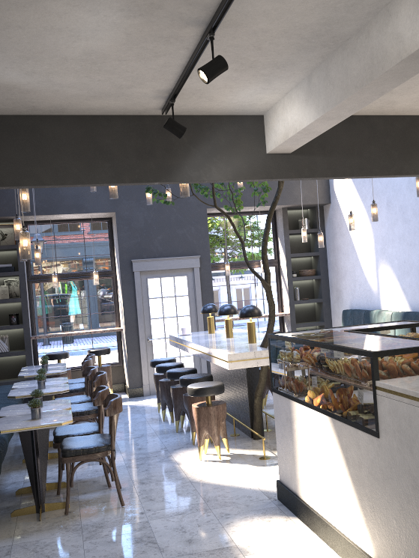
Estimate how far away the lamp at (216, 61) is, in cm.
332.6
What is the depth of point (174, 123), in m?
4.429
